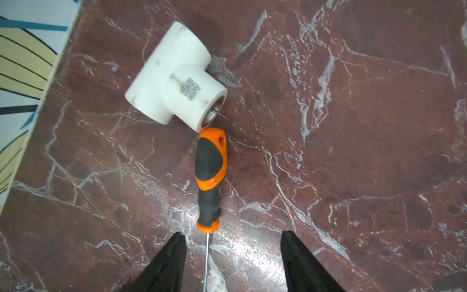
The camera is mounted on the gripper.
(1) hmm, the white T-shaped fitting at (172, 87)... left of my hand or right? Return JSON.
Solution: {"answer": "left"}
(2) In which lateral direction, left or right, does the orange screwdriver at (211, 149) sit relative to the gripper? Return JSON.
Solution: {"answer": "left"}
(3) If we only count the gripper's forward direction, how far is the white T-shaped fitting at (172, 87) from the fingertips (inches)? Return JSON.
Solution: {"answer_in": 2.0}
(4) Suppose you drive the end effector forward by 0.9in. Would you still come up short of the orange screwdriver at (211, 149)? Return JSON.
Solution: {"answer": true}
